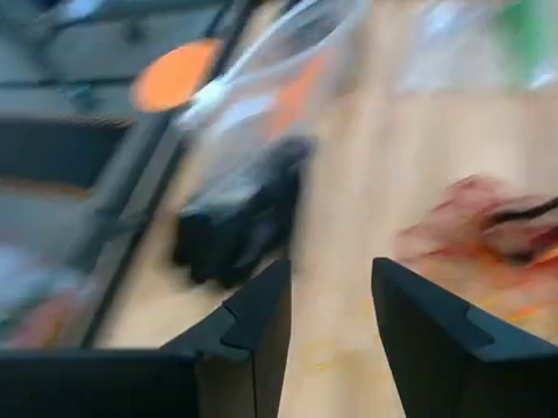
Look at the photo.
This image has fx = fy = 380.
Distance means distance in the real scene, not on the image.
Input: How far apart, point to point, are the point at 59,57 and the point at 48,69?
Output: It's about 70.3 cm.
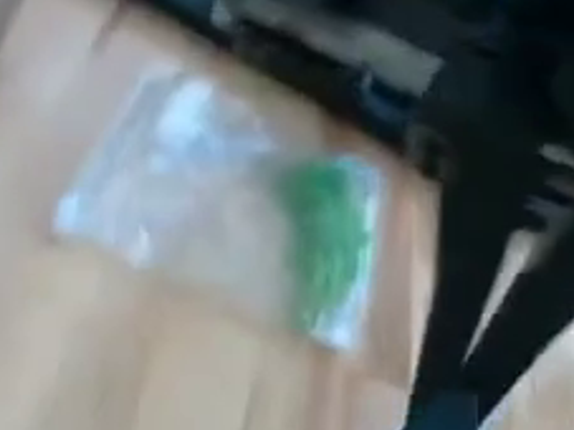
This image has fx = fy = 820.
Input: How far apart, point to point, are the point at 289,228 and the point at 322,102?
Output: It's about 14.3 cm.
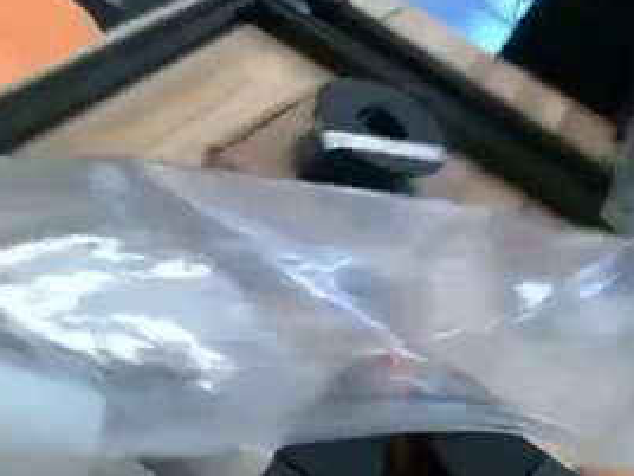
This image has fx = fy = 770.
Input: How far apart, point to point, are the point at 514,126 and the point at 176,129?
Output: It's about 25.5 cm.
